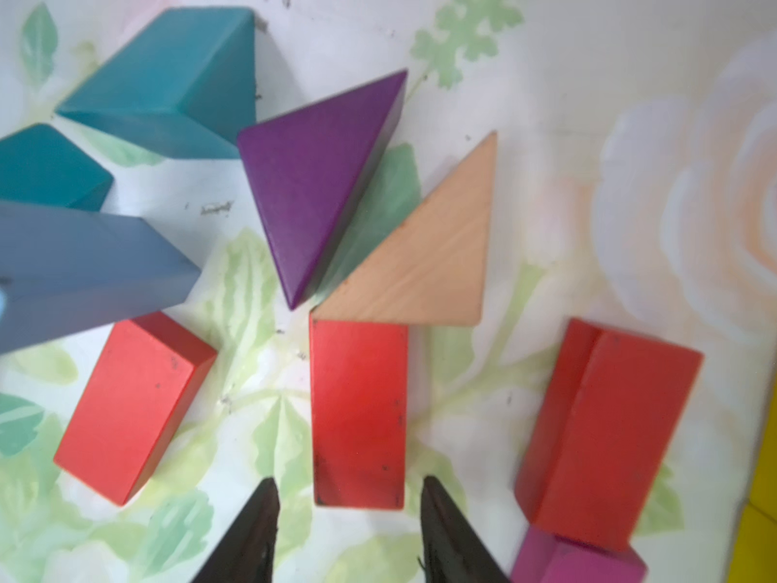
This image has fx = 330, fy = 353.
I'd like to know the vertical offset, gripper frame, from my fingers' line to the red block at pixel (154, 361). Measure in meters.
It's 0.026 metres up.
Sideways adjustment for the tan triangle, in meters?
Around 0.016 metres right.
the magenta block at pixel (552, 559) relative to the jaws, all three axes please
Measure in meters.
Should be 0.063 metres right, 0.022 metres down and 0.005 metres back.
